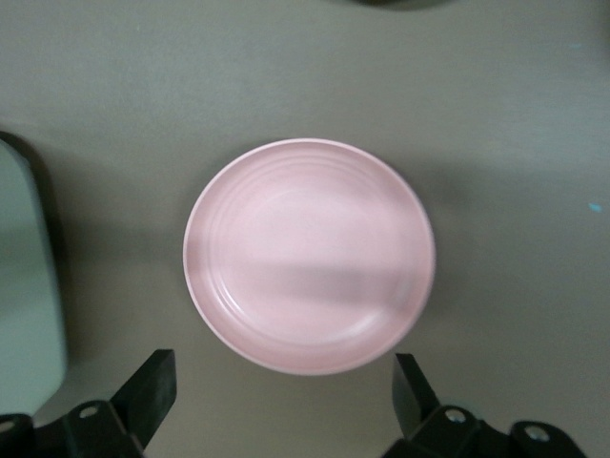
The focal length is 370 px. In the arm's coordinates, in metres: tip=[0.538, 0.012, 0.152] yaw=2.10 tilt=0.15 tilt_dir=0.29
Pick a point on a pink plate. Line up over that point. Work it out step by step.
Pink plate: at (310, 243)
Where the gripper would land: (302, 262)
Offset right in the picture ≈ 0.007 m
Offset up in the picture ≈ 0.017 m
Picture right, in the arm's axes = (cos(yaw), sin(yaw)) = (cos(2.10), sin(2.10)) = (-0.505, 0.863)
Picture up, in the arm's axes = (-sin(yaw), cos(yaw)) = (-0.863, -0.505)
Move = offset right · picture right + offset up · picture up = 0.007 · (-0.505, 0.863) + 0.017 · (-0.863, -0.505) = (-0.018, -0.003) m
Target = tip + move = (0.538, 0.012) + (-0.018, -0.003) = (0.520, 0.009) m
Length of the move = √((-0.018)² + (-0.003)²) = 0.018 m
Already lined up (within 0.02 m)? 0.018 < 0.02, so yes
